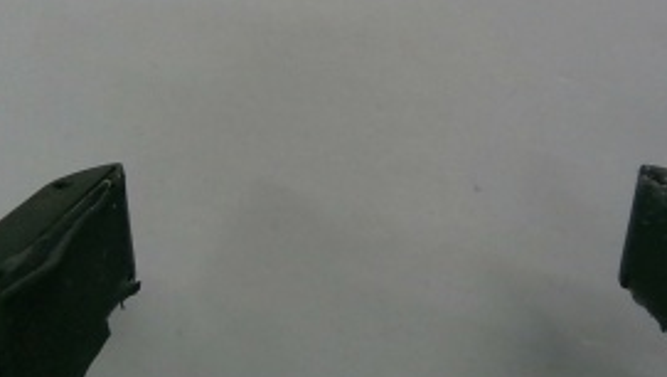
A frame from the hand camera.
What's the z-distance of the point at (491, 163) from the camera (meters)? Use a full sentence.
Answer:
Relative to the camera, the point at (491, 163) sits at a depth of 0.135 meters.
Please report the distance between the lens and the point at (559, 240). (in meters) Use a full sentence.
Answer:
Relative to the camera, the point at (559, 240) sits at a depth of 0.127 meters.
Tell which is farther away: the point at (316, 107) or the point at (198, 331). Use a full sentence.
Answer:
Depth comparison of the point at (316, 107) and the point at (198, 331): the farther is the point at (316, 107).
How much is the distance from the point at (491, 163) to the point at (316, 107) (meters)? Use a full sentence.
Answer:
The segment joining the point at (491, 163) and the point at (316, 107) has a length of 0.047 meters.
Which lies at the greater depth: the point at (397, 262) or the point at (131, 45)? Use a full sentence.
Answer:
Comparing how far the point at (397, 262) and the point at (131, 45) are from the camera, the farther is the point at (131, 45).
How far is the point at (131, 45) to the point at (555, 141) (meters)? Use a full sentence.
Answer:
The point at (131, 45) and the point at (555, 141) sit about 0.118 meters from each other.
What's the camera's distance to the point at (555, 141) (meters)? Use a full sentence.
Answer:
From the lens, the point at (555, 141) is about 0.138 meters away.
